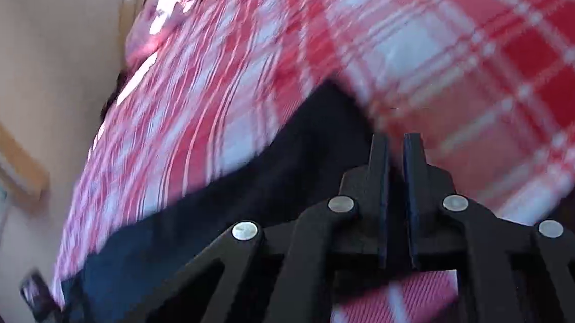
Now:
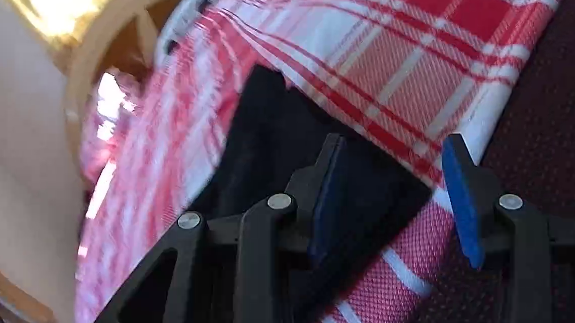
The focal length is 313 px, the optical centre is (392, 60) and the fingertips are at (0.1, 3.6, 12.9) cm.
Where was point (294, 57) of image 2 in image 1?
[365, 59]
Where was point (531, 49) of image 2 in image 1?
out of view
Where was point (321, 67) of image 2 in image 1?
[391, 87]
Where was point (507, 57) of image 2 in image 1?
[572, 162]
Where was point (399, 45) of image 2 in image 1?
[475, 99]
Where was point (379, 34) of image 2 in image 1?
[458, 78]
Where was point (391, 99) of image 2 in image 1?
[449, 155]
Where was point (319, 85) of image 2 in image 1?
[384, 107]
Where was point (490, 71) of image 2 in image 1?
[550, 168]
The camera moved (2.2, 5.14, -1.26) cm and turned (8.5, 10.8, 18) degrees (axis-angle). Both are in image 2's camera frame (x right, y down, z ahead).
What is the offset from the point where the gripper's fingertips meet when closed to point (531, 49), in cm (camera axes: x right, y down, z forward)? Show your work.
Same point in image 1: out of view, so can't triangulate
Depth ≈ 16.3 cm
Right of the camera ≈ 7.8 cm
Down from the camera ≈ -0.6 cm
Offset = (right, down, depth) - fingertips = (7.8, -0.6, 16.3) - (0.1, 3.6, 12.9) = (7.7, -4.2, 3.4) cm
Would the fingertips close on that exact spot? no
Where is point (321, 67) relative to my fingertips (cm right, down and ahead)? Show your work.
Same point in image 1: (391, 87)
Lens distortion: small
With the camera's turn undone = (391, 87) rotated by (-8.5, -10.8, -18) degrees = (348, 143)
Parallax in y = 143 - 67 = 76 px
Pixels from centre = 143 - 60 = 83 px
Depth = (focal length · move down - pixels from centre · move ahead) / parallax = (313 · 5.14 - 83 · (-1.26)) / 76 = (1608.82 - (-104.58)) / 76 = 1713.4 / 76 = 22.5 cm
Right of the camera ≈ -5.3 cm
Down from the camera ≈ 0.5 cm
Offset = (right, down, depth) - fingertips = (-5.3, 0.5, 22.5) - (0.1, 3.6, 12.9) = (-5.4, -3.1, 9.6) cm
Would the fingertips close on that exact spot? no
